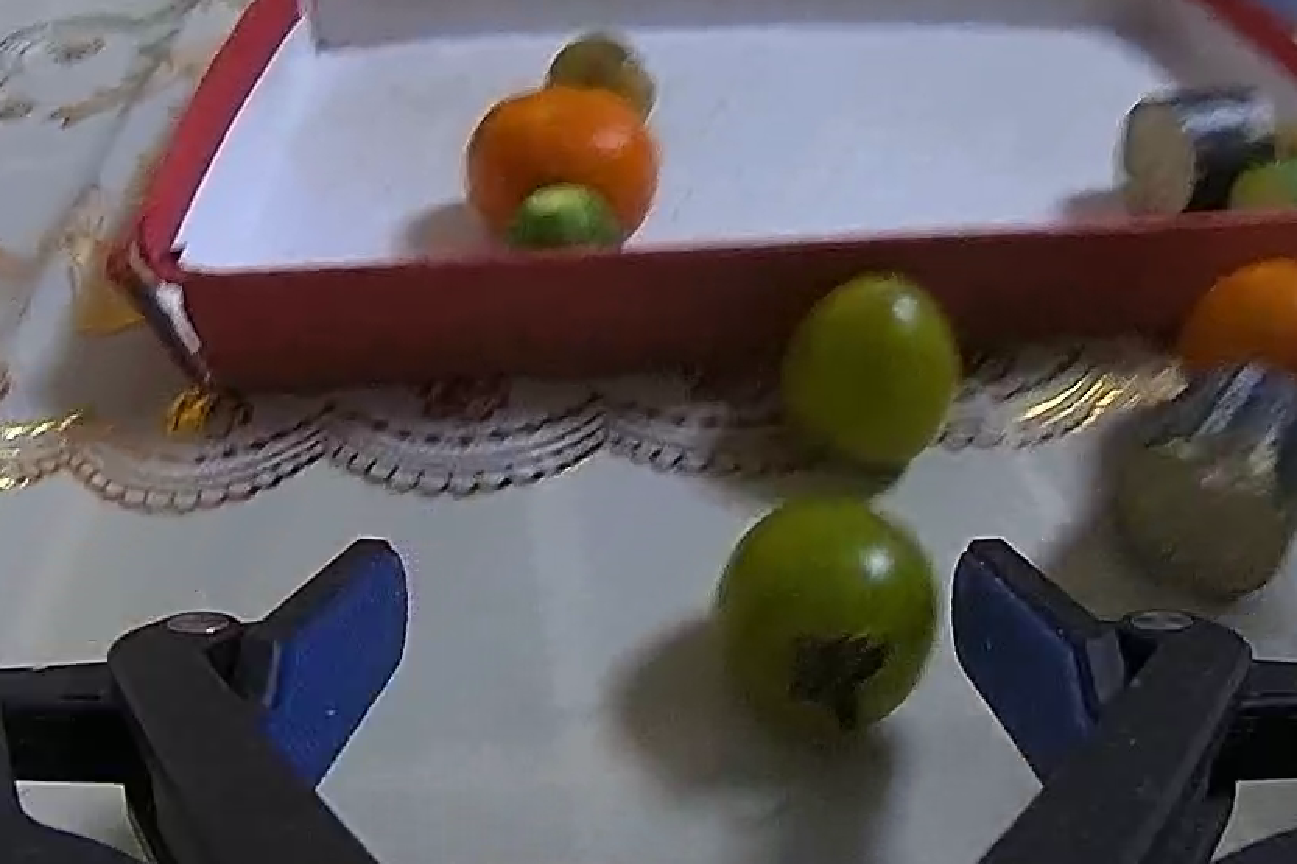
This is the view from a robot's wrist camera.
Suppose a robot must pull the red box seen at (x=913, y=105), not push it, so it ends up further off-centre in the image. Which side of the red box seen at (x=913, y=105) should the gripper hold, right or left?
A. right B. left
A.
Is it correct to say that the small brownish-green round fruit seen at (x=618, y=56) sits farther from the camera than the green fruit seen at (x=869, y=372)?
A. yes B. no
A.
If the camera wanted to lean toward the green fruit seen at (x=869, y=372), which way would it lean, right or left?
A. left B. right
B.
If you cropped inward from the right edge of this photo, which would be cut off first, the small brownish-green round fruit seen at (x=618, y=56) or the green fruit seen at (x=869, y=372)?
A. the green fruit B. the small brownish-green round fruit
A.
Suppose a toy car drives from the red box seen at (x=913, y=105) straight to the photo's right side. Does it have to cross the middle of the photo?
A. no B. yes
A.
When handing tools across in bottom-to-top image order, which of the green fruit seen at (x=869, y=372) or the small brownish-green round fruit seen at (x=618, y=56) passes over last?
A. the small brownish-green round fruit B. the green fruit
A.
